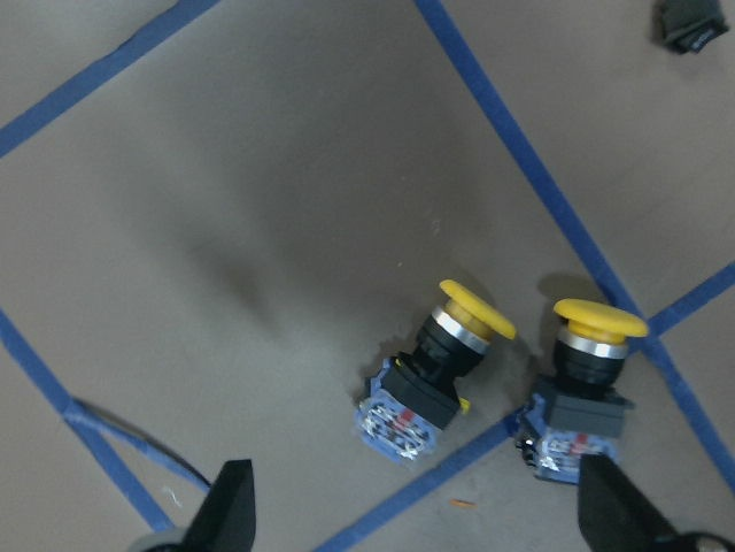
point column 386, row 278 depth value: 24 cm
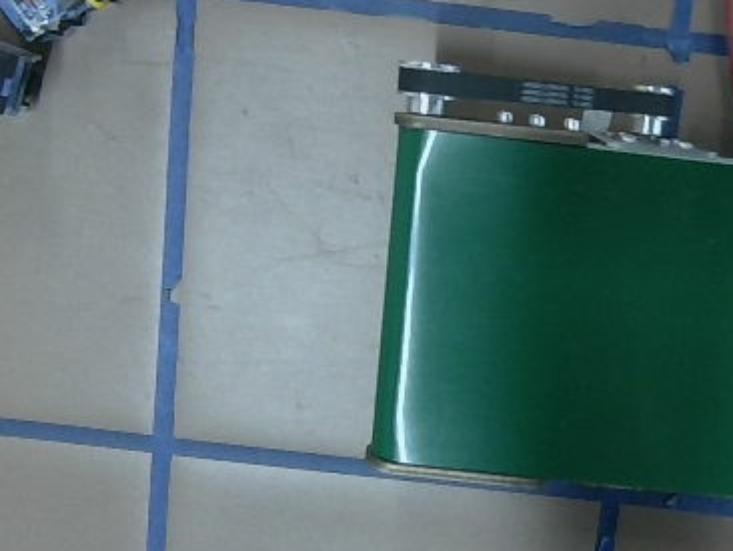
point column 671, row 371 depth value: 40 cm
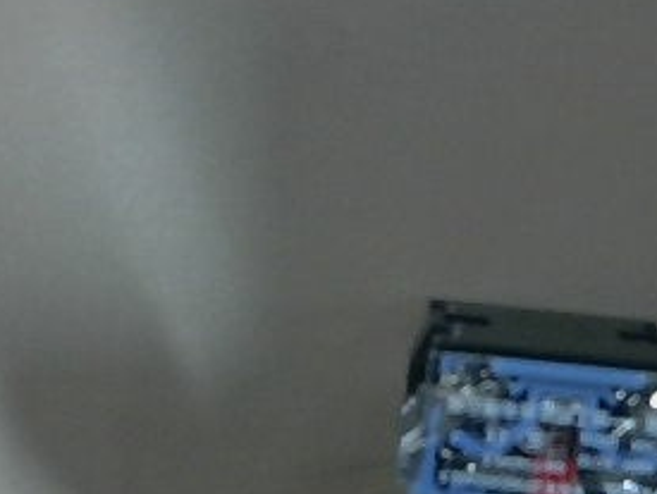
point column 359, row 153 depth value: 15 cm
